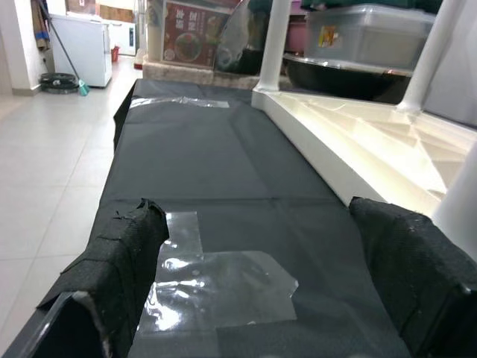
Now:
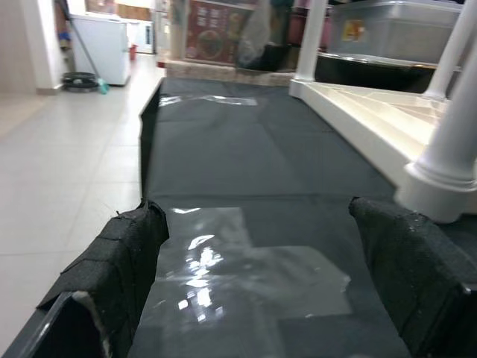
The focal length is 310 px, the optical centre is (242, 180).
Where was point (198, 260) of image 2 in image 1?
hidden
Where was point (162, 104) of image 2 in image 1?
[133, 105]
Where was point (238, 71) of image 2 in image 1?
[216, 74]
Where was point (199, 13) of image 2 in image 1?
[177, 15]
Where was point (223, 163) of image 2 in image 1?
[184, 165]
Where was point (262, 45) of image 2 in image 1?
[240, 48]
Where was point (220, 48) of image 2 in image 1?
[199, 51]
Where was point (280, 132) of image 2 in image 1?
[247, 134]
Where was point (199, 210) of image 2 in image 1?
hidden
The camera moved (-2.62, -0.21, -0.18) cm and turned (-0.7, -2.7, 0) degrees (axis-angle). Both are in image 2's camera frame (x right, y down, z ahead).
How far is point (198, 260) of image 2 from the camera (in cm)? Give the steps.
In image 1: hidden, so can't triangulate
Depth by eye ~ 19.2 cm
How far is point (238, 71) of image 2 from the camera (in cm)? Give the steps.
In image 1: (216, 74)
Lens distortion: small
Corrected for the turn = (216, 74) rotated by (0.7, 2.7, 0) degrees = (231, 70)
Disparity in x = 231 - 238 = -7 px, too small to triangulate
Depth by eye ~ 108.7 cm
